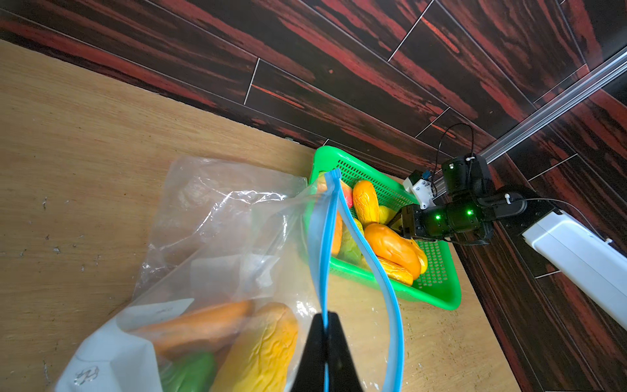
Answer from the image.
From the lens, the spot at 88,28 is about 13.1 in away.
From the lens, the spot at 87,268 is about 10.1 in away.
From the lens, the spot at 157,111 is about 16.1 in away.
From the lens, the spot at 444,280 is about 18.5 in away.
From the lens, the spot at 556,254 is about 11.2 in away.
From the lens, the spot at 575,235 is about 10.7 in away.
